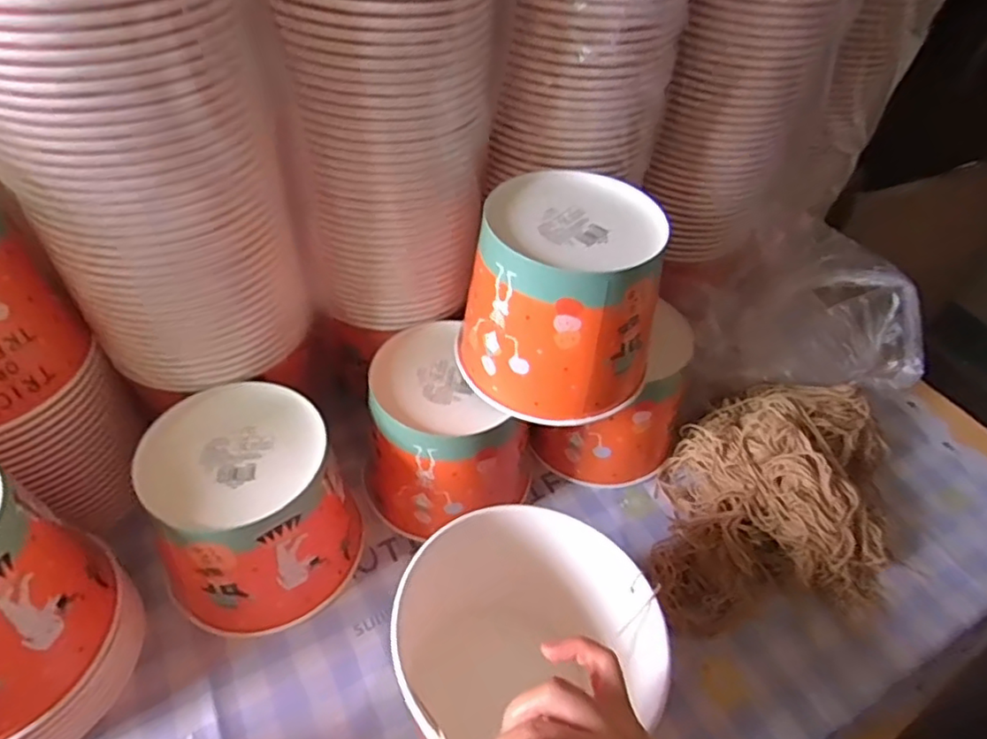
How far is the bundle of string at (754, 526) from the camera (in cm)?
55.4
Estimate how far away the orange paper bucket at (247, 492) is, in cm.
48.6
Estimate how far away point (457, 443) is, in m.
0.49
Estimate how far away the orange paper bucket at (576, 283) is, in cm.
48.0
